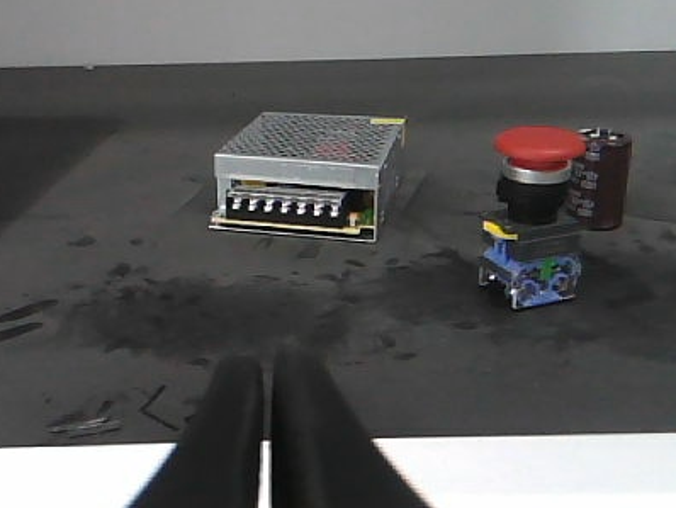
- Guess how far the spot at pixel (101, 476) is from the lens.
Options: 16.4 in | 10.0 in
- 10.0 in
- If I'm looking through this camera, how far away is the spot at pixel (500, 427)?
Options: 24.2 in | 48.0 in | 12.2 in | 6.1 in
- 12.2 in
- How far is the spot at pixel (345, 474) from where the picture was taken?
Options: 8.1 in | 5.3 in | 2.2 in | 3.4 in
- 3.4 in
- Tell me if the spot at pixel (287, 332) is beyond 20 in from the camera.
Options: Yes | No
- No
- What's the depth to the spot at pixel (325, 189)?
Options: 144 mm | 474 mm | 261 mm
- 474 mm
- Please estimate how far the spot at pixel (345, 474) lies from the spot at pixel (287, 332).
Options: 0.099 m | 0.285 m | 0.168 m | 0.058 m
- 0.285 m
